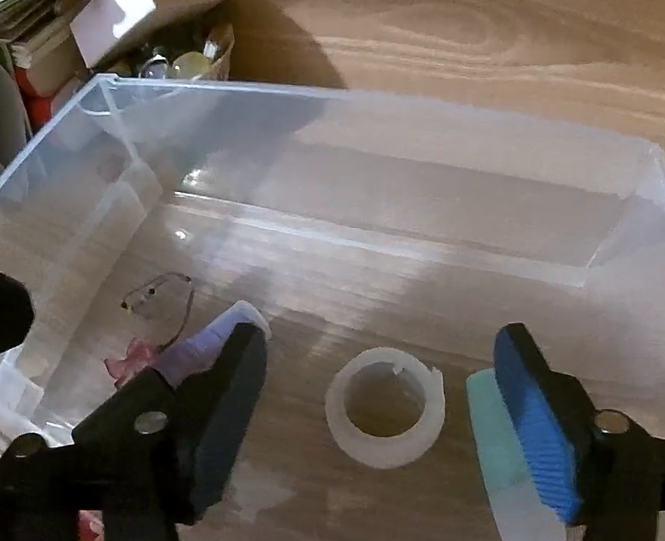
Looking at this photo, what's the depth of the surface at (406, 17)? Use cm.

22.4

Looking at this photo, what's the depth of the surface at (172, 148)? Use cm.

21.3

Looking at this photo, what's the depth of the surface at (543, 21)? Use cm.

19.4

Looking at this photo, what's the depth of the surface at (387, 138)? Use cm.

16.7

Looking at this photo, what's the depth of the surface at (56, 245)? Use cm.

18.7

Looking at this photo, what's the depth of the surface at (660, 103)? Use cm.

19.8

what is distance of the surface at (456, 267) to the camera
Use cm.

20.0

